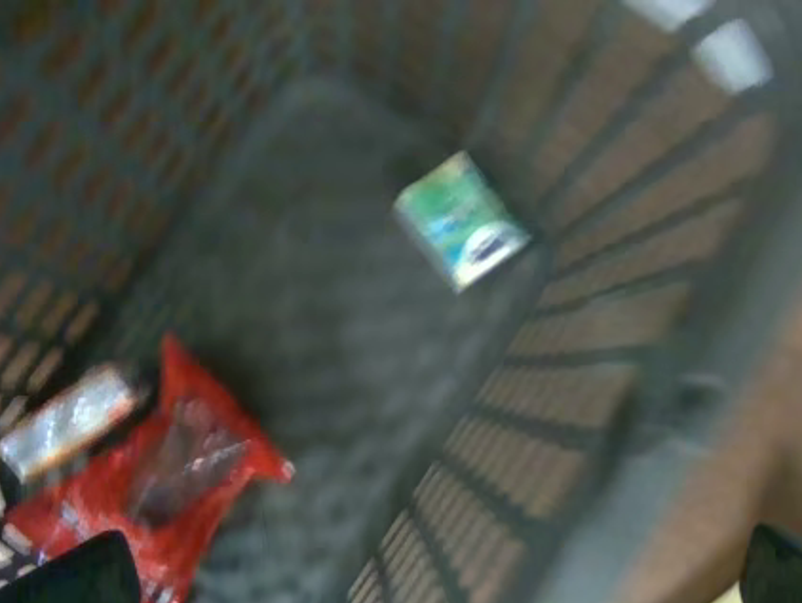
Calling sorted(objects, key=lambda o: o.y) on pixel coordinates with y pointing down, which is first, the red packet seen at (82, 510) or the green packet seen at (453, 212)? the green packet
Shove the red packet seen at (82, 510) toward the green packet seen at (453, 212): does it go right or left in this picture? right
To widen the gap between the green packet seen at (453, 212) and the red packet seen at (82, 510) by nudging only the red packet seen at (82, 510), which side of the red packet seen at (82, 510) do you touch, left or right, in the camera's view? right
